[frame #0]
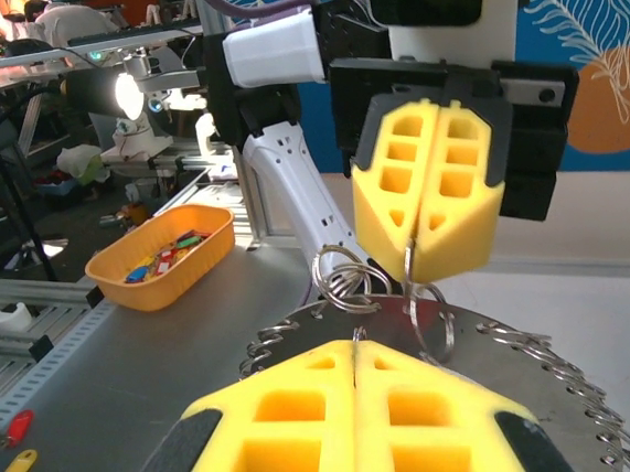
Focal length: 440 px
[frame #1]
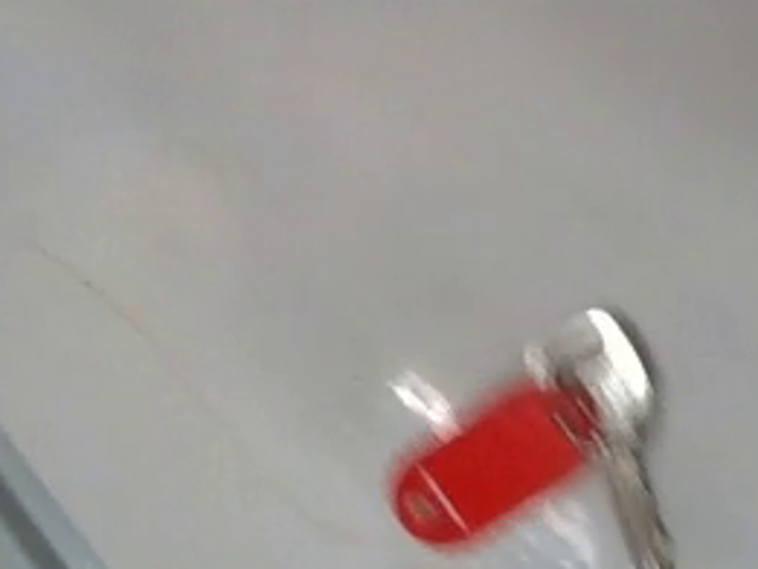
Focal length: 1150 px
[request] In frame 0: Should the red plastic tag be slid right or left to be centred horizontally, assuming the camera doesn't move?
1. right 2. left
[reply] 1. right
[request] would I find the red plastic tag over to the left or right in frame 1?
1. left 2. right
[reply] 2. right
